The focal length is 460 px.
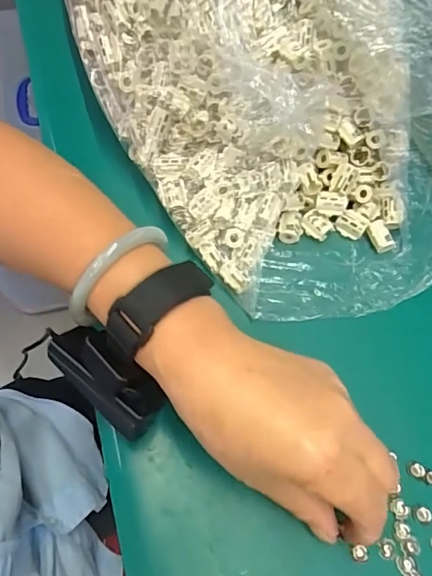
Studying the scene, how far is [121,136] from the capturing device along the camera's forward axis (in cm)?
35.2

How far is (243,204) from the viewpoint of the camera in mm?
331

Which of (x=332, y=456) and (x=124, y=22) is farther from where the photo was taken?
(x=124, y=22)

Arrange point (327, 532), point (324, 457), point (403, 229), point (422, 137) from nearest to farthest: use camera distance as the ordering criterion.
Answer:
point (324, 457) < point (327, 532) < point (422, 137) < point (403, 229)

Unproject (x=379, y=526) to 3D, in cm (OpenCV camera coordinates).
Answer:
(7.5, 11.0, 21.8)

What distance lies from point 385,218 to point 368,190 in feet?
0.08

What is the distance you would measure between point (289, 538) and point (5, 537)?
0.15 metres

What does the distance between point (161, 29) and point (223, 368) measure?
0.26m

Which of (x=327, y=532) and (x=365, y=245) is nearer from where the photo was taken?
(x=327, y=532)

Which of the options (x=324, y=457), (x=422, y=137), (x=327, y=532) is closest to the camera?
(x=324, y=457)

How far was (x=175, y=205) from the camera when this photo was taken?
328mm

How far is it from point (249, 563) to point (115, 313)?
0.15 metres

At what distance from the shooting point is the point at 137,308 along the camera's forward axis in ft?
0.75

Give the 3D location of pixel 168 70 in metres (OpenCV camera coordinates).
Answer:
(-0.034, -0.155, 0.330)

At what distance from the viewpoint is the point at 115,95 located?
34.3 cm

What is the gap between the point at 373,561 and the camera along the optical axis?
25.4 cm

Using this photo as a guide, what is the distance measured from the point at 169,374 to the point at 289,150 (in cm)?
20.9

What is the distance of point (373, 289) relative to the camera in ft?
1.10

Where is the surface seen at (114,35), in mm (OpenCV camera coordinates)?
(-72, -179, 325)

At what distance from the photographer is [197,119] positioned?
0.32 metres

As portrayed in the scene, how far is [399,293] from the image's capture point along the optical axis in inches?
12.91

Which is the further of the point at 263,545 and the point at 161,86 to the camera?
the point at 161,86

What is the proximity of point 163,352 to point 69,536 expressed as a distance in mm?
247
